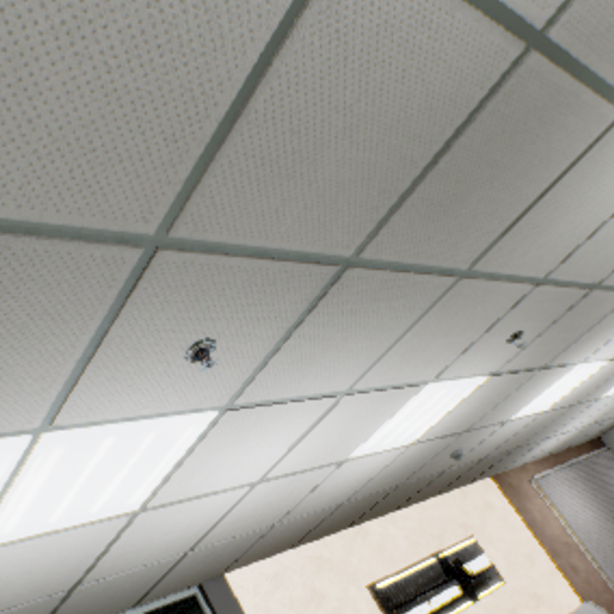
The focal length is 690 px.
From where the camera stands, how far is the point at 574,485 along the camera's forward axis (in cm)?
1211

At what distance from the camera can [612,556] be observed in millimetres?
11081

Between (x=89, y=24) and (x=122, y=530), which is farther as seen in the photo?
(x=122, y=530)

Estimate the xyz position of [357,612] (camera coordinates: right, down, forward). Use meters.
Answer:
(0.54, 3.29, 7.04)

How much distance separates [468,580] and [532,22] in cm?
748

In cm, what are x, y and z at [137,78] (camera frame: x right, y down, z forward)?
(-40, -52, 169)

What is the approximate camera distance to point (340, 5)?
1885 millimetres

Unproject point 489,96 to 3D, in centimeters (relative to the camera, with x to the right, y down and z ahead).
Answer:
(63, -71, 260)

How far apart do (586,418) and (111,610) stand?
844cm

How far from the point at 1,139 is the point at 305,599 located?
620 cm

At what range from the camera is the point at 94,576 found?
14.1 feet

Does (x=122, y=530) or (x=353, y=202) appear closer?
(x=353, y=202)

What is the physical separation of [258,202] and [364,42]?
56 cm

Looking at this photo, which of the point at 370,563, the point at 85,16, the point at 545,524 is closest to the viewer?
the point at 85,16

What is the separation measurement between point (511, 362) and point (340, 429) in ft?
5.85

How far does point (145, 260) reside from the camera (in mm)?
2218

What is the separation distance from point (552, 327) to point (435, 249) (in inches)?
103

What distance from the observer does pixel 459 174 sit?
2.88 m

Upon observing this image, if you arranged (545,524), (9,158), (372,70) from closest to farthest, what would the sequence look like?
(9,158) < (372,70) < (545,524)

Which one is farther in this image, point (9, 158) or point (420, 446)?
point (420, 446)

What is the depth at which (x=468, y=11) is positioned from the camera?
2180mm

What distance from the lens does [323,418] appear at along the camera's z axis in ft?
14.1

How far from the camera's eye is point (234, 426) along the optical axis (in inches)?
143
